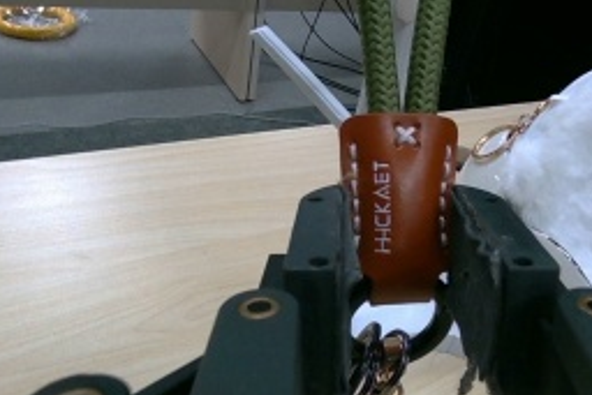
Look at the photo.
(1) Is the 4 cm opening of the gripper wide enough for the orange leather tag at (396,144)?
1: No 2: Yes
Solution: 2
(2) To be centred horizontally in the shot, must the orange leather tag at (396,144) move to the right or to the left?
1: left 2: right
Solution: 1
